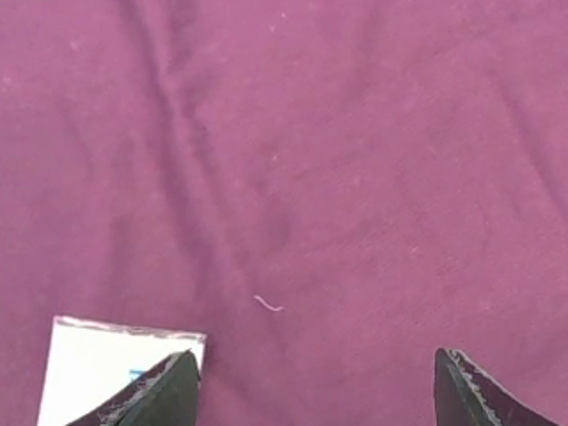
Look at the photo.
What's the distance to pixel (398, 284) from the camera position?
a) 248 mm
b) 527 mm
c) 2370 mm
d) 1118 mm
a) 248 mm
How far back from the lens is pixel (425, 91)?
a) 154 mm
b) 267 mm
b) 267 mm
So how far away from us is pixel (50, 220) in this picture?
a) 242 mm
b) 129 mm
a) 242 mm
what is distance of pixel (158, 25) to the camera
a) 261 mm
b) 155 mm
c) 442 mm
a) 261 mm
